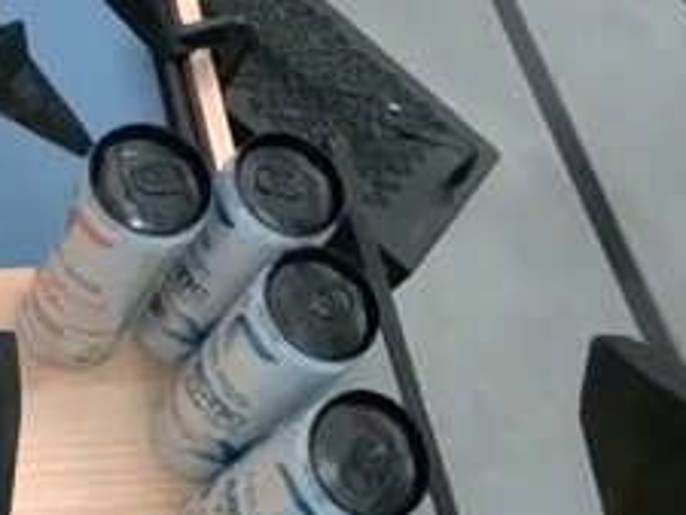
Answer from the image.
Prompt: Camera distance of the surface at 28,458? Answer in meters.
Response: 0.482 m

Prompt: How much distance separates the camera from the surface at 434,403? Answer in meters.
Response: 1.614 m

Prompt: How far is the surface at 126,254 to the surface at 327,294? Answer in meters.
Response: 0.087 m

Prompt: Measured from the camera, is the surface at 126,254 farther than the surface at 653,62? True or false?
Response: false

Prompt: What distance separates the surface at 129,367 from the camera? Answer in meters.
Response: 0.531 m

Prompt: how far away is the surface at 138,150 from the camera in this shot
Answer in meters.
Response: 0.419 m

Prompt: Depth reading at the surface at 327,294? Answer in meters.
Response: 0.424 m

